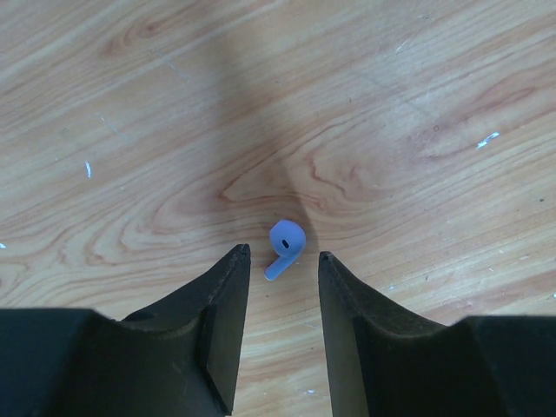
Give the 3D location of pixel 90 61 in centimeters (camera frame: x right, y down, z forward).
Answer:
(-7.1, -5.5, 12.4)

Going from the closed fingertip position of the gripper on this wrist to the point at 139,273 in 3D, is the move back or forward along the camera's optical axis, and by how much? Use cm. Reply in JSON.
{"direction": "forward", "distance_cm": 1.8}

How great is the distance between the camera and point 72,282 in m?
0.171

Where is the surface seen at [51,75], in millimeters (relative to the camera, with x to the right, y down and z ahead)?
(-87, -51, 126)

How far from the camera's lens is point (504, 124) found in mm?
133

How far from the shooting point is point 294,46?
0.121m

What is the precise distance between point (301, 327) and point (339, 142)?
102 millimetres

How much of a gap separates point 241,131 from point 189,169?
28 millimetres

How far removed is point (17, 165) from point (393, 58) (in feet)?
0.519

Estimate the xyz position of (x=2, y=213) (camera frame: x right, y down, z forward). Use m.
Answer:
(-0.128, 0.001, 0.153)

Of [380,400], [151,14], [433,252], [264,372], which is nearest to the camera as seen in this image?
[380,400]

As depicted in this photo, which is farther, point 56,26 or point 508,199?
point 508,199

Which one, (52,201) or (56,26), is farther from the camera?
(52,201)

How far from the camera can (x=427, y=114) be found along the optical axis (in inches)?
5.17

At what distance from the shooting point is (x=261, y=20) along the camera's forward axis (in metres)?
0.117

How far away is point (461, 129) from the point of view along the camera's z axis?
13.4 centimetres

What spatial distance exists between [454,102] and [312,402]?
189 mm

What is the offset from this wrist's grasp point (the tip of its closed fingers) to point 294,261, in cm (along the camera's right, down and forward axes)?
(0.6, 0.6, 1.5)

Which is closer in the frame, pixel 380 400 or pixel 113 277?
pixel 380 400

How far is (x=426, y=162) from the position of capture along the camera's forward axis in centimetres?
14.0

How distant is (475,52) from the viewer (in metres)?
0.121

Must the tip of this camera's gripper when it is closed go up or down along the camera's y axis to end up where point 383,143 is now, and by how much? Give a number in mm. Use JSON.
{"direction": "up", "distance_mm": 46}

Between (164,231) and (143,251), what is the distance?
0.65 inches

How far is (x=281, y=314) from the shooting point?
0.587 ft

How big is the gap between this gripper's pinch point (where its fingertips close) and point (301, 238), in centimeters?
1.1

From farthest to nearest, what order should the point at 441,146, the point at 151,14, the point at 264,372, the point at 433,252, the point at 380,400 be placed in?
the point at 264,372 > the point at 433,252 > the point at 441,146 > the point at 151,14 > the point at 380,400

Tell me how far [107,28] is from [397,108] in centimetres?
11.0
